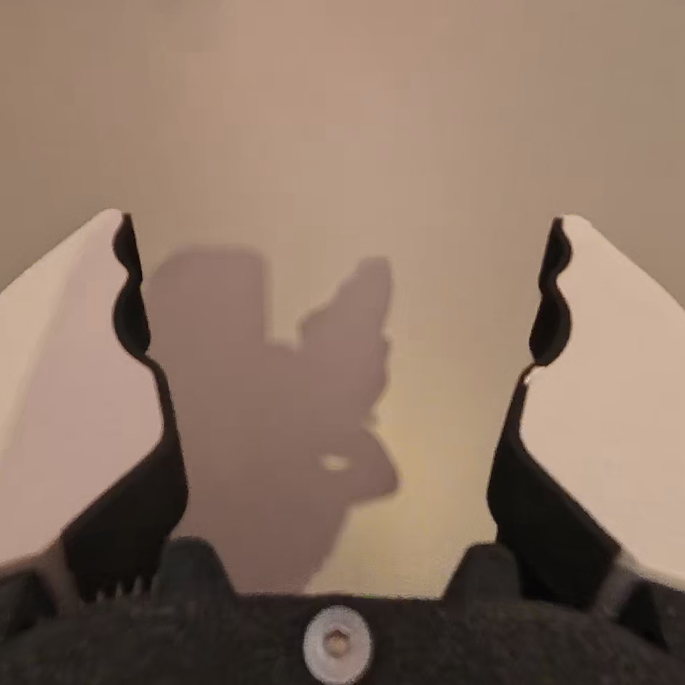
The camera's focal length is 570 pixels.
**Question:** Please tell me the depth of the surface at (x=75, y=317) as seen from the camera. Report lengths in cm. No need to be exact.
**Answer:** It's 9 cm away.

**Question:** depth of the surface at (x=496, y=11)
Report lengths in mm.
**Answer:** About 327 mm.

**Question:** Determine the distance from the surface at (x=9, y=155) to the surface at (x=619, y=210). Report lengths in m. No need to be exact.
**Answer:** My estimate is 0.35 m.

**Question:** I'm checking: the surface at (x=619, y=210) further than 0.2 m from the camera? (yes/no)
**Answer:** yes

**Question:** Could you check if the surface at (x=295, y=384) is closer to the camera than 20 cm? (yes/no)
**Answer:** no

